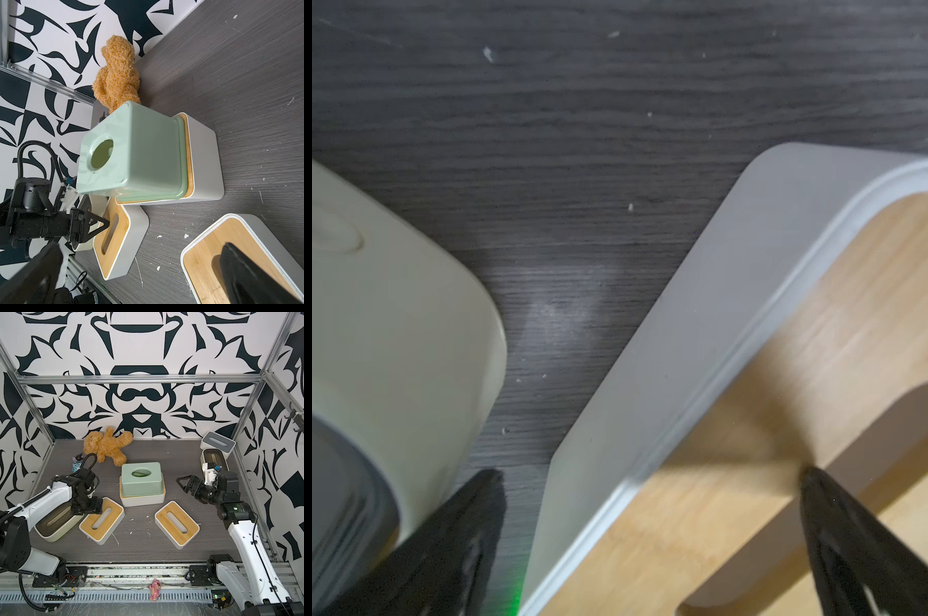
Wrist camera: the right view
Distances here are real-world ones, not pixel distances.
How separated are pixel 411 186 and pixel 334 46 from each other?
3.7 cm

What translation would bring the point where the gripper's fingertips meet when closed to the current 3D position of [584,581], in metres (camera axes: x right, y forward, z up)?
(-0.018, 0.011, -0.030)

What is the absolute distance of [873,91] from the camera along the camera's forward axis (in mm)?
102

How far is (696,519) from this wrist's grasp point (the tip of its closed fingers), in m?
0.02

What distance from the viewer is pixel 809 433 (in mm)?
84

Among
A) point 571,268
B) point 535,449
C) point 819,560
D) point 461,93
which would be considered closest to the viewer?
point 819,560

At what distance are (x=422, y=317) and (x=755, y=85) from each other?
0.12 meters

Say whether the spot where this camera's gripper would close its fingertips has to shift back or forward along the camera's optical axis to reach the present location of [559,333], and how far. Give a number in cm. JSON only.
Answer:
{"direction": "forward", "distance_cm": 4.2}

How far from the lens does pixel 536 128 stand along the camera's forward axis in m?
0.11

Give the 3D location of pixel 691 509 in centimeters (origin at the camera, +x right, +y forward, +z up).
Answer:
(2.0, 9.5, -5.2)

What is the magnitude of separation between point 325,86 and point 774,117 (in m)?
0.13

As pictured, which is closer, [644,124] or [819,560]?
[819,560]

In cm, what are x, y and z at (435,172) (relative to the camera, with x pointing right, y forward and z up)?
(-5.9, 11.3, 4.1)

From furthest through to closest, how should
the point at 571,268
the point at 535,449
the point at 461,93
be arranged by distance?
the point at 535,449 → the point at 571,268 → the point at 461,93

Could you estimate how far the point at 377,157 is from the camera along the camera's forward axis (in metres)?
0.11

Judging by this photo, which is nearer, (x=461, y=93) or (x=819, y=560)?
(x=819, y=560)

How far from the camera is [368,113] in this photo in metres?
0.11

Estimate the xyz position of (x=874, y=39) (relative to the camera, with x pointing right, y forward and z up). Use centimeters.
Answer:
(7.7, 9.6, 7.6)

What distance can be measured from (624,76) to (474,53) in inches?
1.71

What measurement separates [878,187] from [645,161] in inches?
2.74

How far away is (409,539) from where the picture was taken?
0.07 metres

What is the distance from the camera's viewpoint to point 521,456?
0.541ft

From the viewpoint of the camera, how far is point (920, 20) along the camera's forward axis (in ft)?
0.31

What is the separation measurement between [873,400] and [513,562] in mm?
200

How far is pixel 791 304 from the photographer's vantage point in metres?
0.07

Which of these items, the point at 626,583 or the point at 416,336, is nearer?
the point at 416,336

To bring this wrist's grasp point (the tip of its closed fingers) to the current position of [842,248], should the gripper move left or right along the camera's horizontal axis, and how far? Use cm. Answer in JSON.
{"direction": "right", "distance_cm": 3.5}
